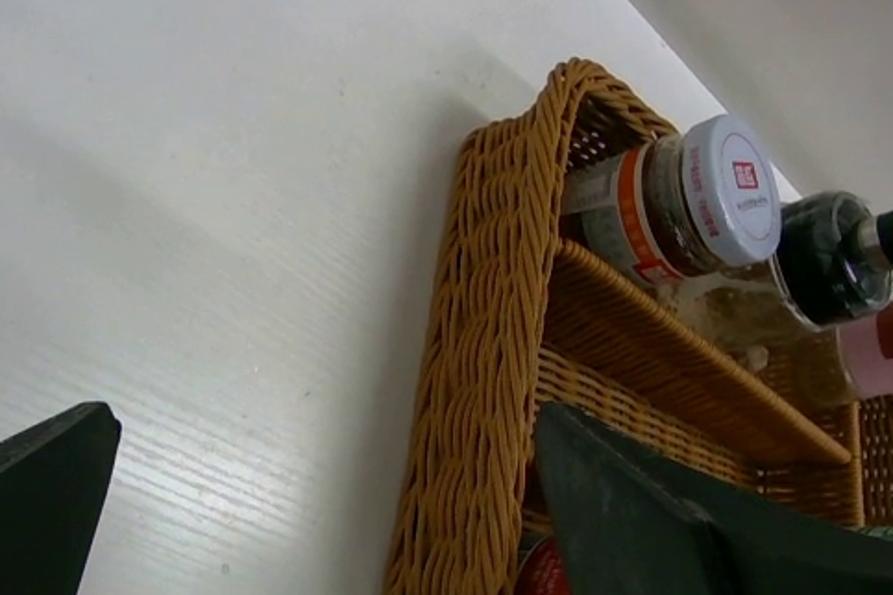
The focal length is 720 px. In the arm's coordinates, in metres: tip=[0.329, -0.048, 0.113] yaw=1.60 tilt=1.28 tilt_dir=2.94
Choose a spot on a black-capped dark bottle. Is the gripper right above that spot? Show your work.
Black-capped dark bottle: at (855, 246)
Where the gripper would land: (141, 473)
Error right in the picture ≈ 0.256 m
Error up in the picture ≈ 0.102 m
Picture right, in the arm's axes = (cos(yaw), sin(yaw)) = (cos(1.60), sin(1.60)) = (-0.029, 1.000)
Picture up, in the arm's axes = (-sin(yaw), cos(yaw)) = (-1.000, -0.029)
Move = error right * picture right + error up * picture up = 0.256 * (-0.029, 1.000) + 0.102 * (-1.000, -0.029) = (-0.109, 0.253) m
New position = tip + move = (0.329, -0.048) + (-0.109, 0.253) = (0.220, 0.205) m
Length of the move = sqrt((-0.109)^2 + 0.253^2) = 0.275 m
Lined up (within 0.02 m)? 0.275 >= 0.02, so no
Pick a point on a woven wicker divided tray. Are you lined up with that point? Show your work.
Woven wicker divided tray: at (455, 440)
Where the gripper would land: (141, 473)
Error right in the picture ≈ 0.105 m
Error up in the picture ≈ 0.017 m
Picture right, in the arm's axes = (cos(yaw), sin(yaw)) = (cos(1.60), sin(1.60)) = (-0.029, 1.000)
Picture up, in the arm's axes = (-sin(yaw), cos(yaw)) = (-1.000, -0.029)
Move = error right * picture right + error up * picture up = 0.105 * (-0.029, 1.000) + 0.017 * (-1.000, -0.029) = (-0.020, 0.105) m
New position = tip + move = (0.329, -0.048) + (-0.020, 0.105) = (0.309, 0.057) m
Length of the move = sqrt((-0.020)^2 + 0.105^2) = 0.107 m
Lined up (within 0.02 m)? 0.107 >= 0.02, so no
